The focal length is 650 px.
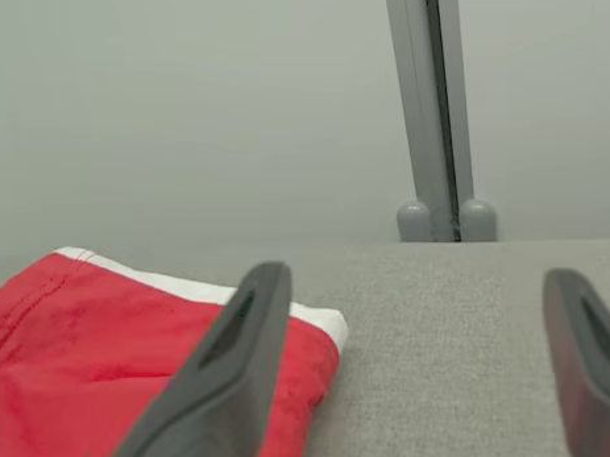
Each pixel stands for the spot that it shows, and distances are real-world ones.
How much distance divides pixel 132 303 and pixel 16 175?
645mm

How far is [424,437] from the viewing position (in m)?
0.263

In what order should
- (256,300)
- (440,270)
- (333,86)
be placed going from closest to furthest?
1. (256,300)
2. (440,270)
3. (333,86)

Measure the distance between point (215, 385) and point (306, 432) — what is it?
0.613 ft

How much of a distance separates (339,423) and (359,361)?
0.042 meters

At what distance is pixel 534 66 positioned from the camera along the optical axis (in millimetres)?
589

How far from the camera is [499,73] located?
0.604 metres

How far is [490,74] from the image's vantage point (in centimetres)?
60.8

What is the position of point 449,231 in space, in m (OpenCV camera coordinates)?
(0.162, 0.001, 0.714)

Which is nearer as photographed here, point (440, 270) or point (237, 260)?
point (440, 270)

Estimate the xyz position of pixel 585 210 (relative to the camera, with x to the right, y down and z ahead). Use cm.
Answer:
(29.3, -2.1, 64.3)

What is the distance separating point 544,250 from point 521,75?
27.2 centimetres

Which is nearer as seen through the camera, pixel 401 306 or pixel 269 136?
pixel 401 306

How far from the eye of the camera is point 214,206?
80.2 cm

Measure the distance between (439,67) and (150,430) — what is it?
61.2cm

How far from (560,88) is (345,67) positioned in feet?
0.699

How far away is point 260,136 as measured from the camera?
730mm

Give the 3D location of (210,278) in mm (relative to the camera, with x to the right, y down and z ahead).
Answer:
(-59, 31, 425)

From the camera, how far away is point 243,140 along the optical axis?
29.19 inches

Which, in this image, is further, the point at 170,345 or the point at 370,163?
the point at 370,163

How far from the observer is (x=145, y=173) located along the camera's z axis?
0.811 meters

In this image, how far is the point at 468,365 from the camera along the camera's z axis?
0.295m

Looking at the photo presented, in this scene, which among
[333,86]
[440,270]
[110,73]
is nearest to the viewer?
[440,270]
